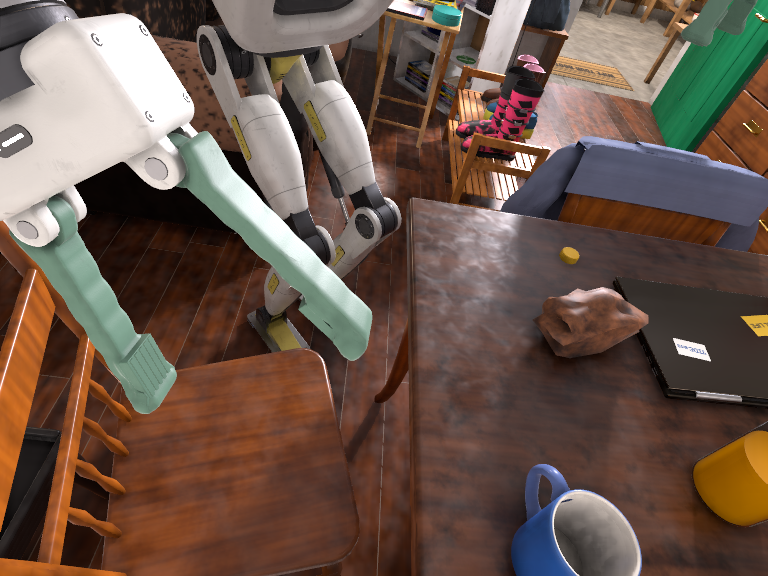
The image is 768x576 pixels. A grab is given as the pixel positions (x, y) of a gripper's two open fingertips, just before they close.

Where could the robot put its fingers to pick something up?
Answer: [[554, 249], [582, 265]]

